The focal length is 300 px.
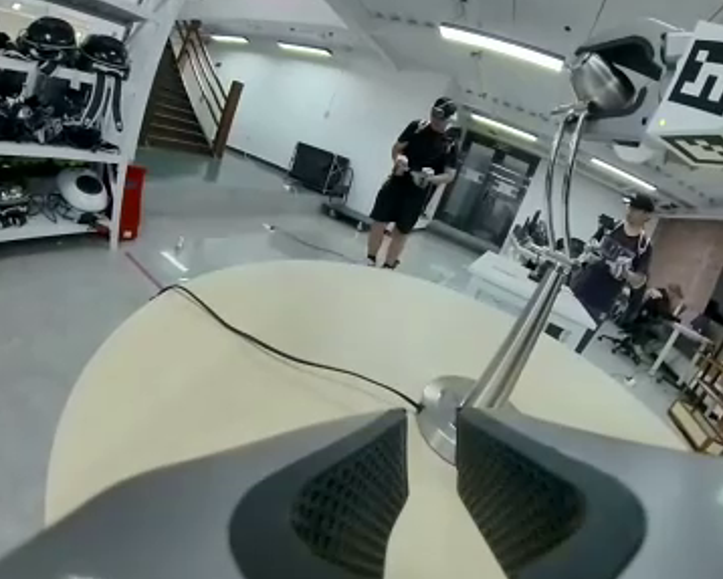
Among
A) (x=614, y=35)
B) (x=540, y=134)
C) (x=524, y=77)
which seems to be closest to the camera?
(x=614, y=35)

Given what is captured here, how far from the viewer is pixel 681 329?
249.8cm

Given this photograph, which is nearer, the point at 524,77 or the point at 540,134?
the point at 524,77

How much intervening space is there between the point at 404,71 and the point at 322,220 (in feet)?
9.36

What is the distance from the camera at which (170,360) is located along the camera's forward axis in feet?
1.11

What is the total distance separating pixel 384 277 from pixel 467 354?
1.121ft

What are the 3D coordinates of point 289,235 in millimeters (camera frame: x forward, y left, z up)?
(3483, 823, 609)

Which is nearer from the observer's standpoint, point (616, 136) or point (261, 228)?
point (616, 136)

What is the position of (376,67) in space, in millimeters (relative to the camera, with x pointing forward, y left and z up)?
(4424, -105, 3739)

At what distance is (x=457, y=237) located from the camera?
4.94 metres

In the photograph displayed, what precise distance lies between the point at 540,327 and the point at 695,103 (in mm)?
256

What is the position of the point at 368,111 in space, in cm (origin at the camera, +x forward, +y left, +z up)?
(467.8, -2.2, 298.0)

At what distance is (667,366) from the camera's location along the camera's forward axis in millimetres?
2879

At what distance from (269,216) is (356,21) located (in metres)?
2.80

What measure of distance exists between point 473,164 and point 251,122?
14.167 ft

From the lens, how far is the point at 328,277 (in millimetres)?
709

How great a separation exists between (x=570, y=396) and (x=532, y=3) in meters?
3.15

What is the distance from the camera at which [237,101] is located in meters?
4.49

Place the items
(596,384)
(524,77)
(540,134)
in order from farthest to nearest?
(540,134)
(524,77)
(596,384)

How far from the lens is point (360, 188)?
5068mm

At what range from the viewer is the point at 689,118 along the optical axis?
104 millimetres

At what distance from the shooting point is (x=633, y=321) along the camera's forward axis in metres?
3.13

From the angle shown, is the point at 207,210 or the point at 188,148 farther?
the point at 188,148
